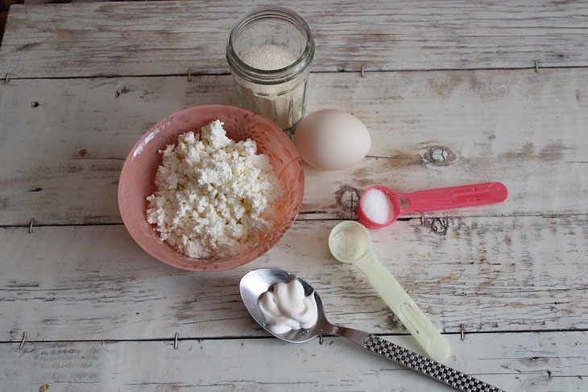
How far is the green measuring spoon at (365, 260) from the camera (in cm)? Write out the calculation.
Opposite edges: (332, 228), (451, 354)
Physical size parallel to the image plane ≈ 12.3 cm
Size in the image = sqrt((451 - 332)^2 + (354 - 228)^2) = 173 px
Focal length ≈ 710 px
Depth = focal length * physical size / size in the image = 710 * 12.3 / 173 = 50.5 cm
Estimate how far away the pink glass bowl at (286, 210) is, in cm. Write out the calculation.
Opposite edges: (118, 187), (304, 187)
Physical size parallel to the image plane ≈ 13.4 cm
Size in the image = 304 - 118 = 186 px
Depth = focal length * physical size / size in the image = 710 * 13.4 / 186 = 51.2 cm
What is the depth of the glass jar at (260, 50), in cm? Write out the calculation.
Opposite edges: (279, 6), (280, 128)
Physical size parallel to the image plane ≈ 8.9 cm
Size in the image = sqrt((280 - 279)^2 + (128 - 6)^2) = 122 px
Depth = focal length * physical size / size in the image = 710 * 8.9 / 122 = 51.8 cm
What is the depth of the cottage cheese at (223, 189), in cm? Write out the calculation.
Opposite edges: (216, 120), (216, 259)
Physical size parallel to the image plane ≈ 9.7 cm
Size in the image = 259 - 120 = 139 px
Depth = focal length * physical size / size in the image = 710 * 9.7 / 139 = 49.5 cm
